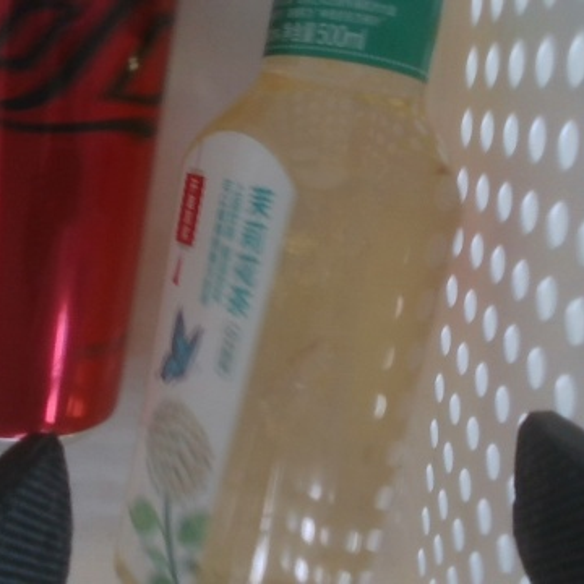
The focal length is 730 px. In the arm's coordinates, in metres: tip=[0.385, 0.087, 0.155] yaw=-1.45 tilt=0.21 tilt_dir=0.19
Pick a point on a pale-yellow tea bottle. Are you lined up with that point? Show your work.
Pale-yellow tea bottle: pixel (291, 309)
Going straight down, the gripper lands at: (300, 376)
Offset right in the image ≈ -0.002 m
Offset up in the image ≈ 0.016 m
Image right, in the arm's axes = (cos(yaw), sin(yaw)) = (cos(-1.45), sin(-1.45)) = (0.121, -0.993)
Image up, in the arm's axes = (-sin(yaw), cos(yaw)) = (0.993, 0.121)
Move = offset right · image right + offset up · image up = -0.002 · (0.121, -0.993) + 0.016 · (0.993, 0.121) = (0.016, 0.004) m
Target = tip + move = (0.385, 0.087) + (0.016, 0.004) = (0.401, 0.091) m
Distance to move = √(0.016² + 0.004²) = 0.016 m
Lined up (within 0.02 m)? 0.016 < 0.02, so yes
